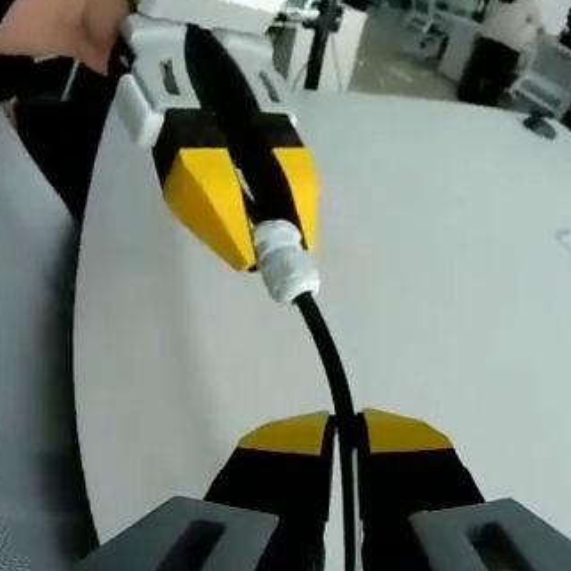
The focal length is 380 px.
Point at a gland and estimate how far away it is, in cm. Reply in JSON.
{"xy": [285, 265], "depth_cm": 13.3}
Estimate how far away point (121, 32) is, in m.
0.156
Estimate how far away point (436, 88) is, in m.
3.592
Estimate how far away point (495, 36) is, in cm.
299.0
